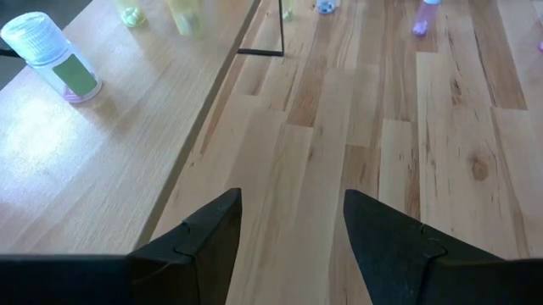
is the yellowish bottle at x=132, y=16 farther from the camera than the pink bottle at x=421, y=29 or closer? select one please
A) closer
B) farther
A
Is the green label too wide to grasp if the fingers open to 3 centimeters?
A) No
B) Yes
A
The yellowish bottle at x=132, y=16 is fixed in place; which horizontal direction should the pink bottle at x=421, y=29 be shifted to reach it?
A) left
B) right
A
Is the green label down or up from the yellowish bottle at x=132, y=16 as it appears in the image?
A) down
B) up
A
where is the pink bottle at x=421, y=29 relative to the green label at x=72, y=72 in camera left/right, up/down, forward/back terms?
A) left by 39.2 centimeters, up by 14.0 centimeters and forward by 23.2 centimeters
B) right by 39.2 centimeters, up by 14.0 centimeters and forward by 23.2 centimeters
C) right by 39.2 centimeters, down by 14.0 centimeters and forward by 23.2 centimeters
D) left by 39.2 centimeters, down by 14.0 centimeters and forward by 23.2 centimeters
B
